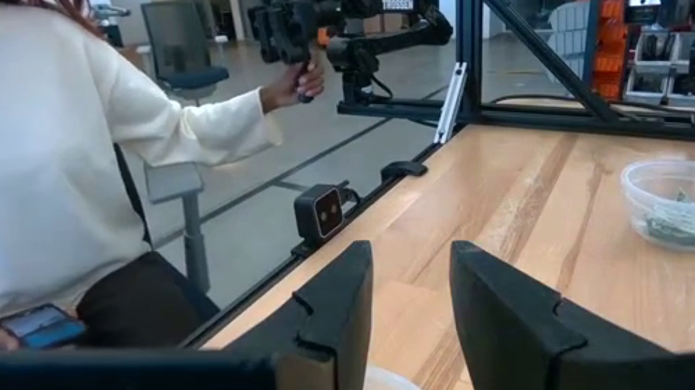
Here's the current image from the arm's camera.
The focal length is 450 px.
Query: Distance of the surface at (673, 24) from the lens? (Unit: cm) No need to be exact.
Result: 47 cm
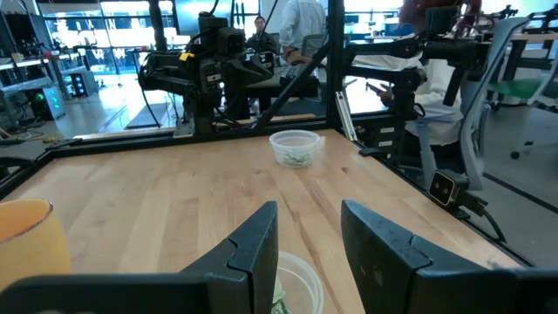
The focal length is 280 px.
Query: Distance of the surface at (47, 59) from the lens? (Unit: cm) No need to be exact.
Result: 406 cm
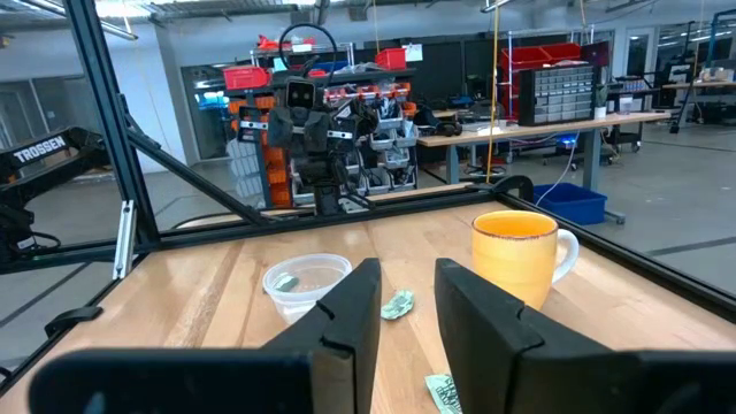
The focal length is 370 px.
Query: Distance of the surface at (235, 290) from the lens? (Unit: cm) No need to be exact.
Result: 54 cm
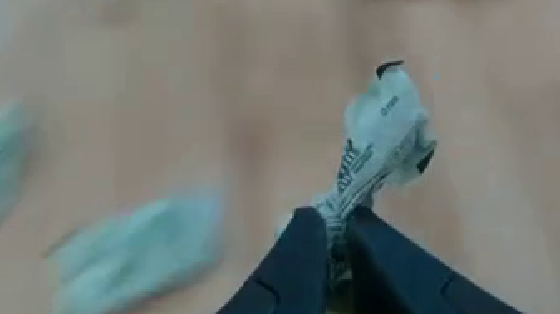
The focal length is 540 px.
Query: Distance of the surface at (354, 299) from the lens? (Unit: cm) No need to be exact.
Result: 9 cm
